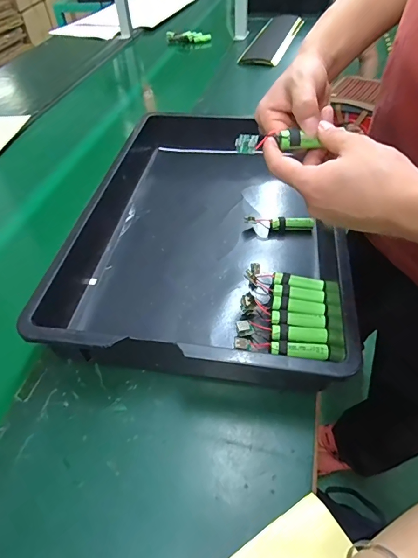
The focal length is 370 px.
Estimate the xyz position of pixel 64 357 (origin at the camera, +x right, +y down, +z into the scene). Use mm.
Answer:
(-179, 97, 454)

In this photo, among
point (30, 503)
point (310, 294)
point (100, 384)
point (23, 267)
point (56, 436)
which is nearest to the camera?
point (30, 503)

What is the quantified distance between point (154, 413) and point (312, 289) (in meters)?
0.254

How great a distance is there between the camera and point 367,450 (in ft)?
2.824

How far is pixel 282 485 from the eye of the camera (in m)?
0.354

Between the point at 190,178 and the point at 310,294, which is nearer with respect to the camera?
the point at 310,294

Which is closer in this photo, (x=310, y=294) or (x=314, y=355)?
(x=314, y=355)

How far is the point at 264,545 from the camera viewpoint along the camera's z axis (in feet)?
1.064

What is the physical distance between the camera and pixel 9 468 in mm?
371

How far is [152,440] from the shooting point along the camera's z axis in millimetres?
387

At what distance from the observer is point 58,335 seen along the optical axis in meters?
0.387

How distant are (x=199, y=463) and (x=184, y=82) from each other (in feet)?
4.646

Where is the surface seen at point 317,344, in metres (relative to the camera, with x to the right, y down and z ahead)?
(0.128, 0.077, 0.437)

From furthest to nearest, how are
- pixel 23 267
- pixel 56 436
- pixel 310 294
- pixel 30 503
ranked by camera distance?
pixel 23 267, pixel 310 294, pixel 56 436, pixel 30 503

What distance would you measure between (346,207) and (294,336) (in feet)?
0.595

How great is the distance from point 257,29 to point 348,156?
131.9 cm

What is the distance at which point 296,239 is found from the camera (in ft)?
1.926

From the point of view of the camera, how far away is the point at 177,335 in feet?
1.508

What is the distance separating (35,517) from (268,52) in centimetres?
154.3

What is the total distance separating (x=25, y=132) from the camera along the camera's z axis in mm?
890

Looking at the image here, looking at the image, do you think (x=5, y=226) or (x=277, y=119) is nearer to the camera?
(x=277, y=119)

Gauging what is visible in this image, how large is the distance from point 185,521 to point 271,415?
0.425 feet

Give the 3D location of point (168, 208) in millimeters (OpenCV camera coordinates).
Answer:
(-72, -126, 660)
